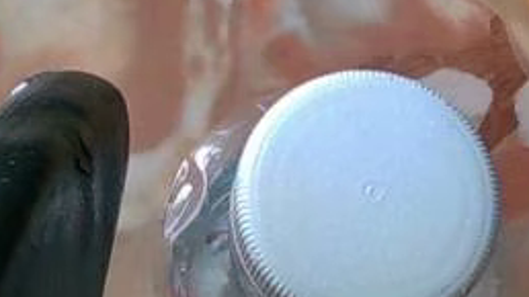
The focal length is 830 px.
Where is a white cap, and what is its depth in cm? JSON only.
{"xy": [363, 220], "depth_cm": 8.6}
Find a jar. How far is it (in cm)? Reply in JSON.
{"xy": [331, 275], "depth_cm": 8.4}
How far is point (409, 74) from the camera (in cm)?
24.2
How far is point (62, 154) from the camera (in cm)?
7.8
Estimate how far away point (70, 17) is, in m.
0.24
